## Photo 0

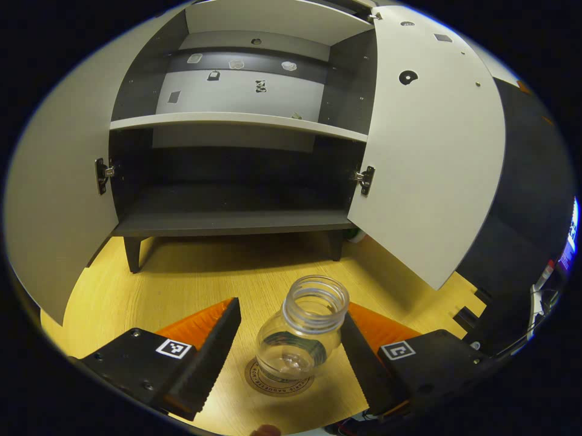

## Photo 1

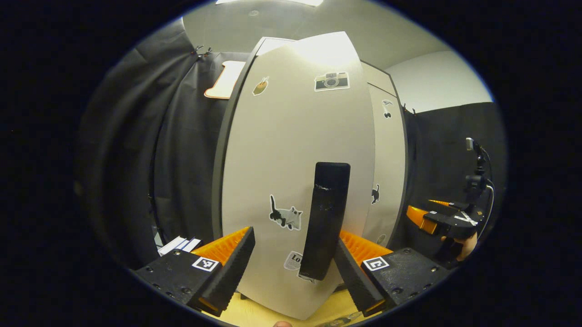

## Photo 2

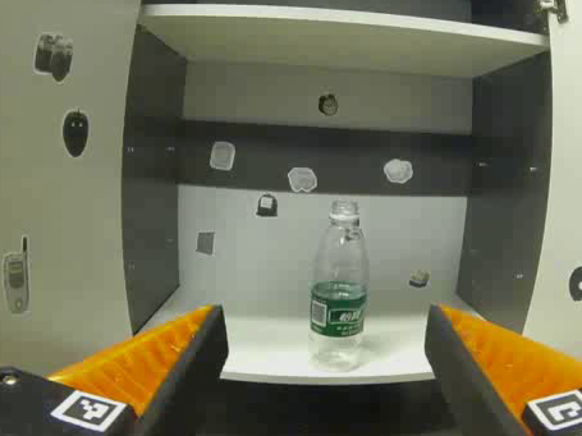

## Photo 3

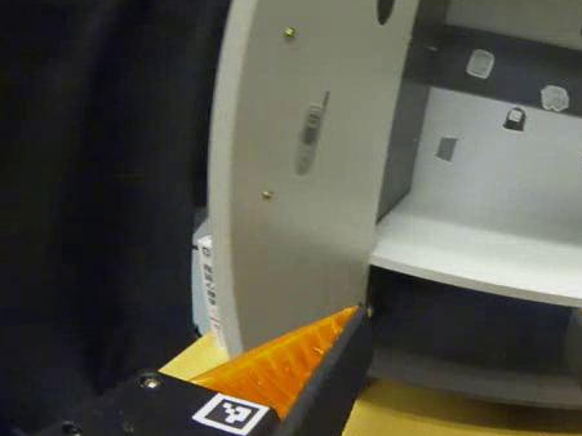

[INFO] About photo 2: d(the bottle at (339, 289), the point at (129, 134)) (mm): 290
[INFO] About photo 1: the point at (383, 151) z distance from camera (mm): 317
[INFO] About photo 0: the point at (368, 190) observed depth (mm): 314
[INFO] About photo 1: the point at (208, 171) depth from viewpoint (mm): 541
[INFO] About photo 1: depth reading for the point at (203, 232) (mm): 534
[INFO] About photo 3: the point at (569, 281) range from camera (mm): 394
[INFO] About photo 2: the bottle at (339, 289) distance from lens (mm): 425
